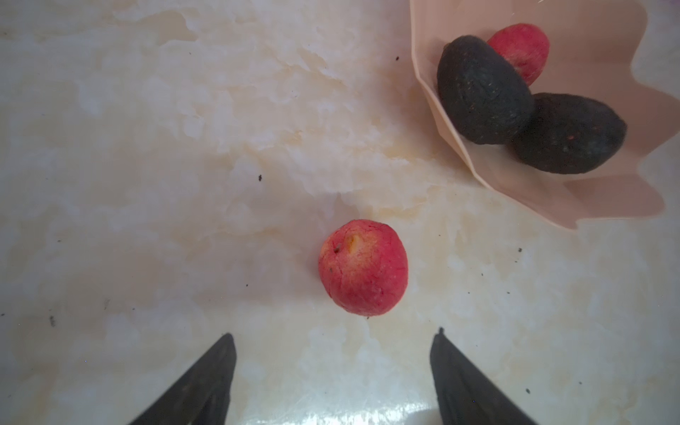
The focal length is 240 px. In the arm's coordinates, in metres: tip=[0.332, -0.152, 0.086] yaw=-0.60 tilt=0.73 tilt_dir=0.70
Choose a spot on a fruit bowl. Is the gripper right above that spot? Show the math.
Fruit bowl: at (593, 30)
Where the gripper would land: (303, 316)
Gap right in the image ~ 0.263 m
Gap up in the image ~ 0.234 m
Image right, in the arm's axes = (cos(yaw), sin(yaw)) = (cos(-0.60), sin(-0.60)) = (0.825, -0.565)
Image up, in the arm's axes = (-sin(yaw), cos(yaw)) = (0.565, 0.825)
Move = gap right * image right + gap up * image up = 0.263 * (0.825, -0.565) + 0.234 * (0.565, 0.825) = (0.349, 0.044) m
Target = tip + move = (0.332, -0.152) + (0.349, 0.044) = (0.681, -0.108) m
Length of the move = sqrt(0.349**2 + 0.044**2) = 0.352 m
Lined up (within 0.02 m)? 0.352 >= 0.02, so no
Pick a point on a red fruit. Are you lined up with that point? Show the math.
Red fruit: at (520, 41)
Where the gripper would land: (303, 316)
Gap right in the image ~ 0.167 m
Gap up in the image ~ 0.198 m
Image right, in the arm's axes = (cos(yaw), sin(yaw)) = (cos(-0.60), sin(-0.60)) = (0.825, -0.565)
Image up, in the arm's axes = (-sin(yaw), cos(yaw)) = (0.565, 0.825)
Move = gap right * image right + gap up * image up = 0.167 * (0.825, -0.565) + 0.198 * (0.565, 0.825) = (0.250, 0.069) m
Target = tip + move = (0.332, -0.152) + (0.250, 0.069) = (0.582, -0.083) m
Length of the move = sqrt(0.250**2 + 0.069**2) = 0.259 m
Lined up (within 0.02 m)? 0.259 >= 0.02, so no
